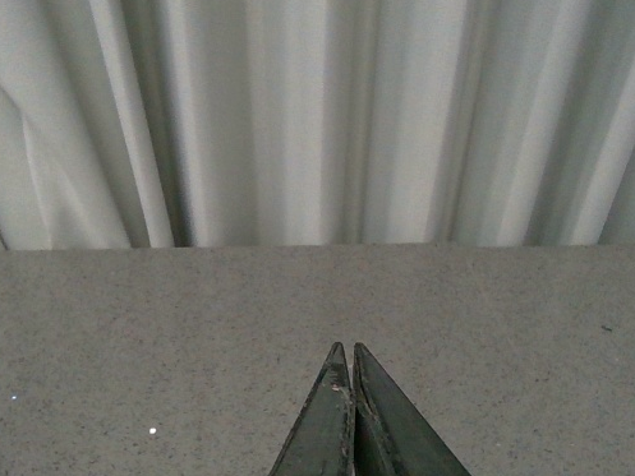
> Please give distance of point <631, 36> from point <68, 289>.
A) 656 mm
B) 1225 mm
A
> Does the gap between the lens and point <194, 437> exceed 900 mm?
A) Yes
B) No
B
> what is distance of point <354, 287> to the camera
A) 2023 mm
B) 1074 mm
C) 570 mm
C
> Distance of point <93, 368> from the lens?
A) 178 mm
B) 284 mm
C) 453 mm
C
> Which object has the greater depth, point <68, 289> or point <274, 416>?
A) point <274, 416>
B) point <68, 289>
B
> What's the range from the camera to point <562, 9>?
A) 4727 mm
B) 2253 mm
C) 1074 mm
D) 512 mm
D
